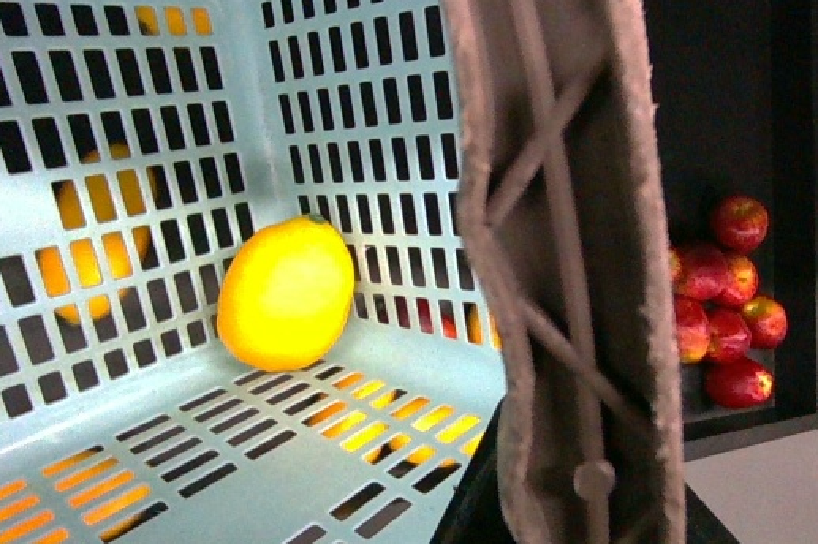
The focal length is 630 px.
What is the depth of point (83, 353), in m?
0.279
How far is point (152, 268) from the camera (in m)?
0.298
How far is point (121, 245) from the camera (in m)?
0.283
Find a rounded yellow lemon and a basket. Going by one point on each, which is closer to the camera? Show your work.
Rounded yellow lemon: pixel (288, 283), depth ≈ 29.0 cm
Basket: pixel (185, 500), depth ≈ 23.4 cm
Compare the depths: 23.4 < 29.0
Answer: basket
